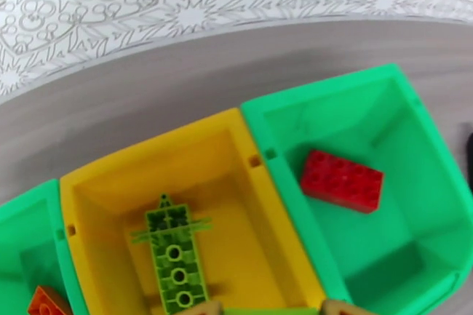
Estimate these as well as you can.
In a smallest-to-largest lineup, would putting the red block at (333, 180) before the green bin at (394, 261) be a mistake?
No.

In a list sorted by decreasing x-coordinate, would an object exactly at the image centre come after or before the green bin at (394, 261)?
After.

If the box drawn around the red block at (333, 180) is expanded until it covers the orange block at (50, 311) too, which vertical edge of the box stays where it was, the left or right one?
Right.

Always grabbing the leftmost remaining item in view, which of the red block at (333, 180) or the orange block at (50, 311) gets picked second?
The red block.

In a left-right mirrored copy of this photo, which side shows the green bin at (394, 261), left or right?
Left.

